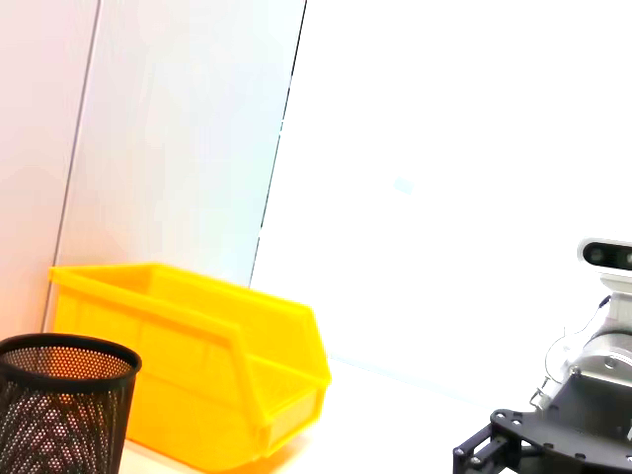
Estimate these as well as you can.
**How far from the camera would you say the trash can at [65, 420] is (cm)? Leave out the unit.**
32.9

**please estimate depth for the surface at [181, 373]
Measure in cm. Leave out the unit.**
46.4

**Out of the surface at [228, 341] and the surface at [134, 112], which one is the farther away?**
surface at [134, 112]

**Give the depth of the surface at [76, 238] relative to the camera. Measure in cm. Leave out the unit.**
55.6

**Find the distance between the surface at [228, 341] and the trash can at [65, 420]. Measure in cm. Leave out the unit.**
13.6

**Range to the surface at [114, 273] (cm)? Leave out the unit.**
57.0

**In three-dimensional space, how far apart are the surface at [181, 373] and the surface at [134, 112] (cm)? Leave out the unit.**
27.0

